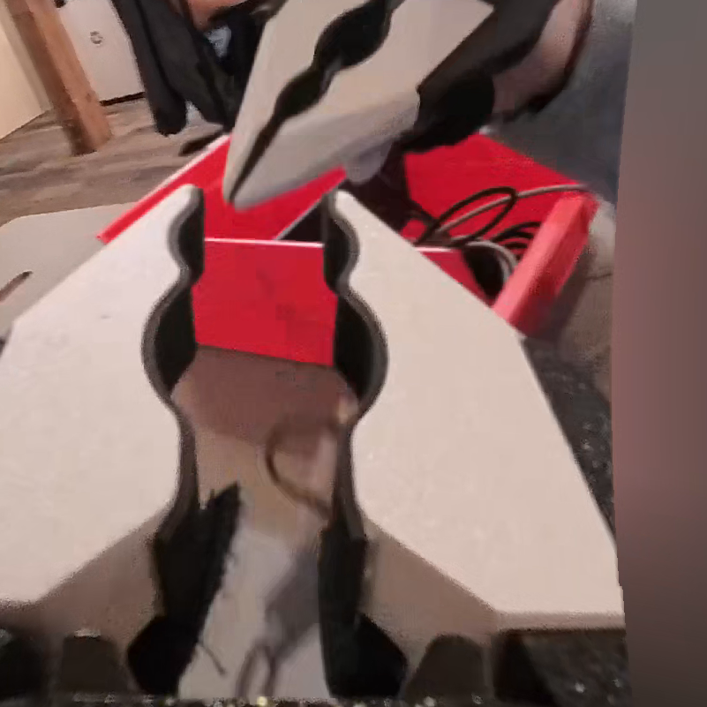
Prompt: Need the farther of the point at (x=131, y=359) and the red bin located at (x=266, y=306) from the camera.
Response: The red bin located at (x=266, y=306)

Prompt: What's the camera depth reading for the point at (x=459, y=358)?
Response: 3.7 inches

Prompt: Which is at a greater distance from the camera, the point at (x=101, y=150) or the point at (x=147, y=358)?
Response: The point at (x=101, y=150)

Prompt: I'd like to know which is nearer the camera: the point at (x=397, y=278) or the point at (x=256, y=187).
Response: The point at (x=397, y=278)

